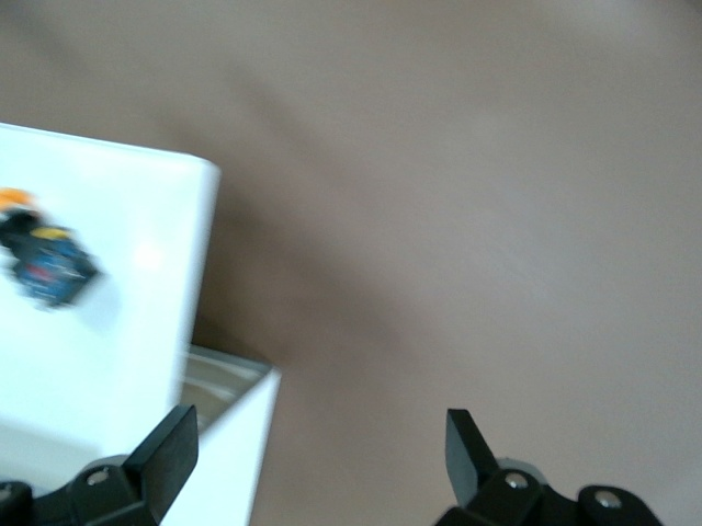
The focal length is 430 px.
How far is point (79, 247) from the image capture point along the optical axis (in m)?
0.29

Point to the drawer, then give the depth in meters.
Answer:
[133,275], 0.292 meters

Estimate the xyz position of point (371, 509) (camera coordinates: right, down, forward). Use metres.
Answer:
(0.020, 0.282, 0.486)

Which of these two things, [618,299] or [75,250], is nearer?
[75,250]

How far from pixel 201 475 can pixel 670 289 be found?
1.597ft

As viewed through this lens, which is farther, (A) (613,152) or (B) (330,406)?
(B) (330,406)

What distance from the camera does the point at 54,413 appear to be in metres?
0.31

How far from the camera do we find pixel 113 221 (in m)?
0.29

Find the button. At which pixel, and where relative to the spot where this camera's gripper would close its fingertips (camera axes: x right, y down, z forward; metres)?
[44, 258], offset (-0.191, -0.064, 0.110)

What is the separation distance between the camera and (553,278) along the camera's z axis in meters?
0.44

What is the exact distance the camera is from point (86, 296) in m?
0.30

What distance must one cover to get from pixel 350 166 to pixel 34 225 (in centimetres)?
29.2

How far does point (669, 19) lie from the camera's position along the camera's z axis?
40.9 centimetres

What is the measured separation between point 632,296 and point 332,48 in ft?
1.34

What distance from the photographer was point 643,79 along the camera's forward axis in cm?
41.6

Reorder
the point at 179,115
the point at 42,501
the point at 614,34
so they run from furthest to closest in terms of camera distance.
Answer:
the point at 179,115 → the point at 614,34 → the point at 42,501

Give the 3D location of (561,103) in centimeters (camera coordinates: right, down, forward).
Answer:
(21.1, -16.5, 43.0)

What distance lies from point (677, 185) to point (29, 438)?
613 mm

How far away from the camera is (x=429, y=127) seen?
45.2cm
